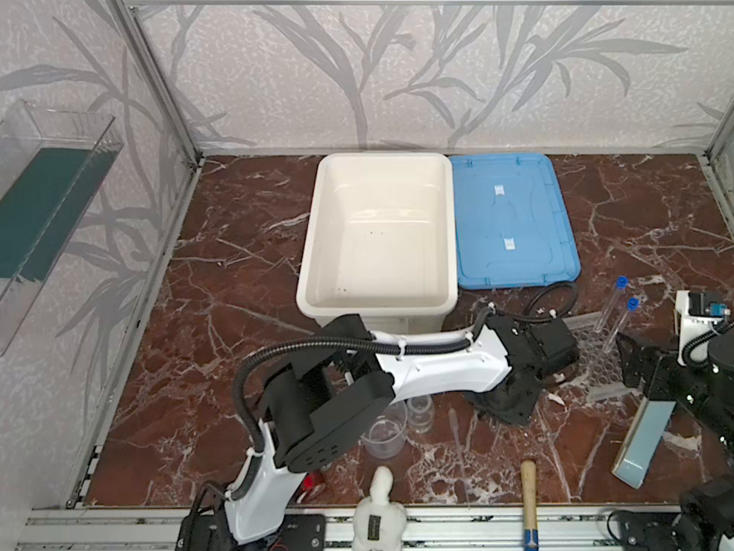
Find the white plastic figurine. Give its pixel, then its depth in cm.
(379, 523), 73.7 cm
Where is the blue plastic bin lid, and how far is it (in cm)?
(526, 239), 108.0 cm
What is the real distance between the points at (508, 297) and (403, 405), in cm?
30.8
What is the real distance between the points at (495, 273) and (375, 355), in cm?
54.6
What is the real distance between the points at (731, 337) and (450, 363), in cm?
30.6
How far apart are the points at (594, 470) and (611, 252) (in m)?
0.411
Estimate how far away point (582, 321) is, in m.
0.939
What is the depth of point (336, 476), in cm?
81.2
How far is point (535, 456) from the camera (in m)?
0.830
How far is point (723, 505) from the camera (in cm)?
65.7
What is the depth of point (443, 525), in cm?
78.1
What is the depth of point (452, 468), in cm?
82.1
